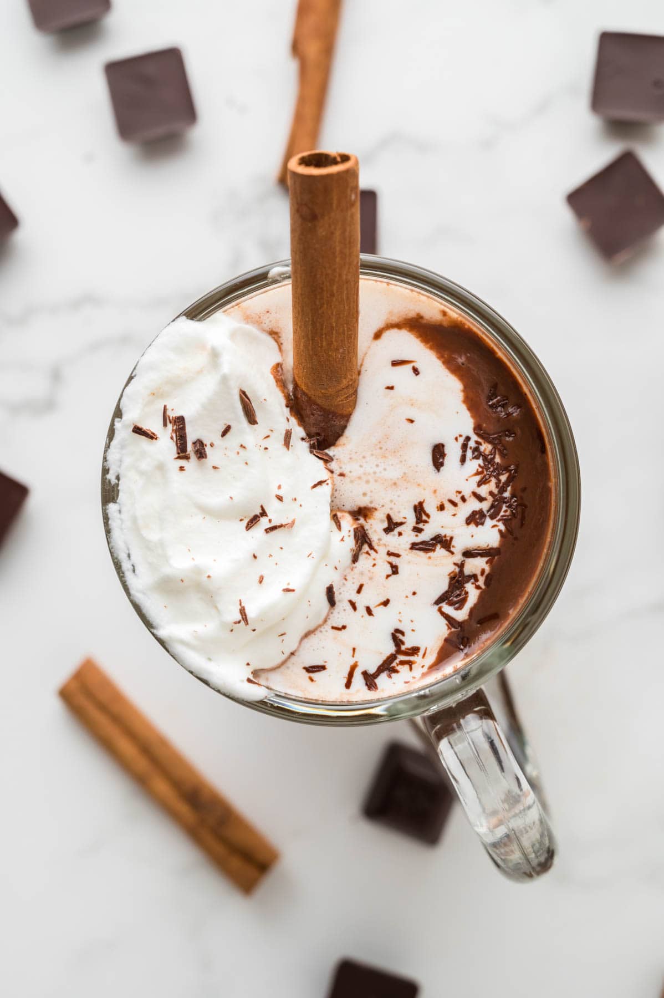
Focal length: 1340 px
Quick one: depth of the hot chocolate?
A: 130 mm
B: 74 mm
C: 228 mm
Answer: C
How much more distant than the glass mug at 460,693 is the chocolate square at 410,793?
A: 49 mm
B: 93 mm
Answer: A
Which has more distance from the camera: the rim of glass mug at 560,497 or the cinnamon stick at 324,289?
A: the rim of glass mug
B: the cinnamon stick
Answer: A
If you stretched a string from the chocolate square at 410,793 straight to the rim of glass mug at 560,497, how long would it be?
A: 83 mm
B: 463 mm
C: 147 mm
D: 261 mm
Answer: A
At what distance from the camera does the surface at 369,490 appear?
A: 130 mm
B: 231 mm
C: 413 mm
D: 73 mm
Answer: B
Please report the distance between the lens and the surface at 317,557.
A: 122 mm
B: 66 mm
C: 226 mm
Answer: C
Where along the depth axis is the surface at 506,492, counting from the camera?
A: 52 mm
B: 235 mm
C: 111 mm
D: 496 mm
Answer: B
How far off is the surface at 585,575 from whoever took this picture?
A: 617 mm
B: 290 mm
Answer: B
